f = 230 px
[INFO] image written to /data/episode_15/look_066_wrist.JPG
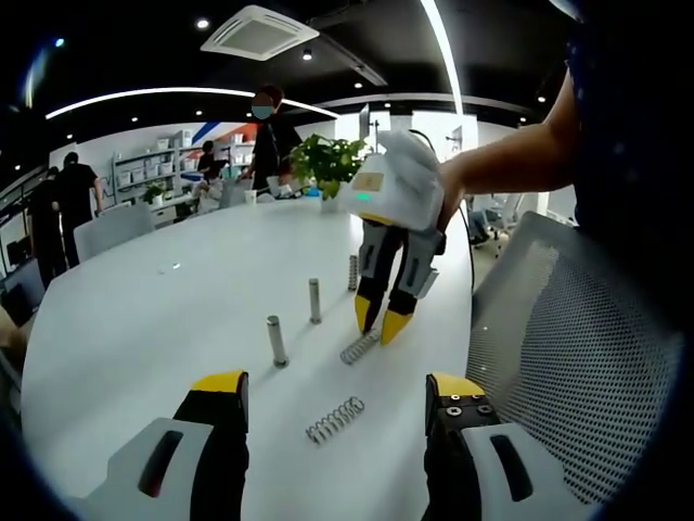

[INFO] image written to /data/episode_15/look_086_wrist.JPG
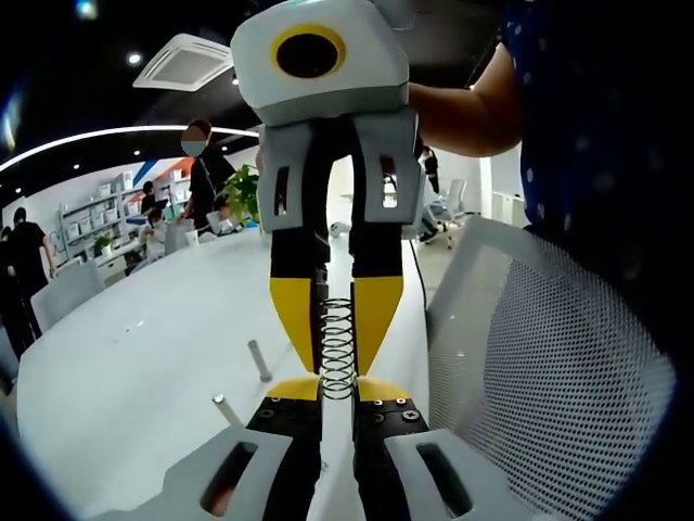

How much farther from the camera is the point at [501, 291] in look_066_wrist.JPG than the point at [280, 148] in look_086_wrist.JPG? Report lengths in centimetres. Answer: 16.6 cm
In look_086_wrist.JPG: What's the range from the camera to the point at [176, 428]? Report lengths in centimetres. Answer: 16.0 cm
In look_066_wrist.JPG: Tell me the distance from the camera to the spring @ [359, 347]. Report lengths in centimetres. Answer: 24.4 cm
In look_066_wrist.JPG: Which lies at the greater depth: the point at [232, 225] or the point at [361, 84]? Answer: the point at [361, 84]
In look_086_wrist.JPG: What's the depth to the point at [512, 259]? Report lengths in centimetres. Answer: 20.2 cm
